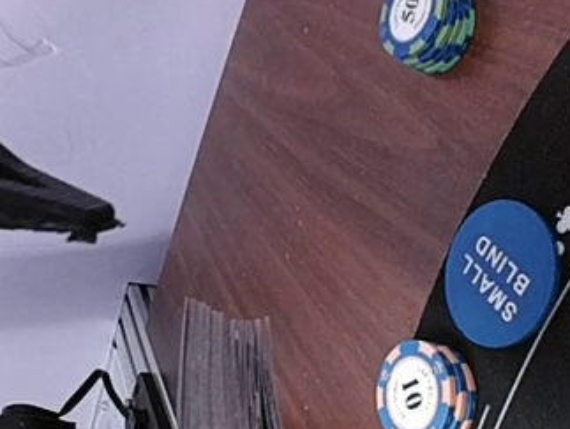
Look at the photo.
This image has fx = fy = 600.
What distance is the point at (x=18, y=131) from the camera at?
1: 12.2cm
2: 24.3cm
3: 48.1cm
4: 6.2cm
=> 3
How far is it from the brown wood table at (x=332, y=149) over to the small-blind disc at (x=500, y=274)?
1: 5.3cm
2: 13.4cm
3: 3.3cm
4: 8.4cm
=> 2
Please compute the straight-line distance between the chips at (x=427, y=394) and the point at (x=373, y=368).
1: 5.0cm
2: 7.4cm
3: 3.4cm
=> 1
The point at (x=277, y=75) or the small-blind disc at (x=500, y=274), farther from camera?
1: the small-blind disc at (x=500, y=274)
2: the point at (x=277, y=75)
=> 2
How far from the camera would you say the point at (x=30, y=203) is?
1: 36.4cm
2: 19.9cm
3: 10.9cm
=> 3
